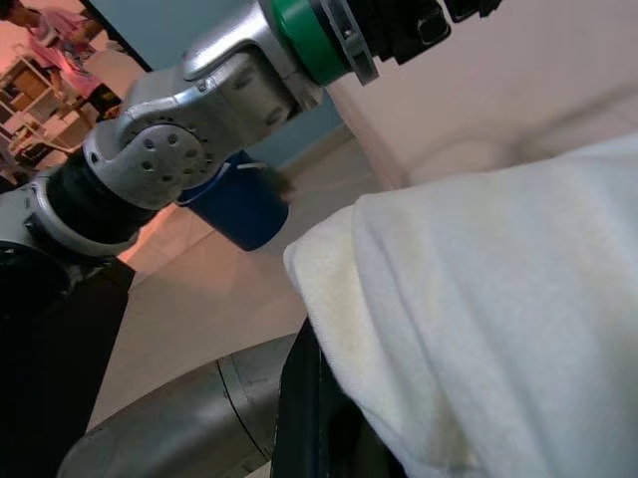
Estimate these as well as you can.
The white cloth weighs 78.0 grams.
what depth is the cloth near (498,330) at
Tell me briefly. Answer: Roughly 2 in from the viewpoint.
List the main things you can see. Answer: robot arm, white cloth, blue bin, person, shelves, floor
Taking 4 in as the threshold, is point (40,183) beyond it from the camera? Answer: Yes
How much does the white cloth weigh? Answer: The white cloth weighs 78.0 grams.
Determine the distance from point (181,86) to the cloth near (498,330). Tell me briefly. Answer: That's roughly 7 in.
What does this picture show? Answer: A tilted view of a room shows a metallic robot arm with a green band, a white cloth close to the camera, a blue bin on the floor and a person in pink in the background.
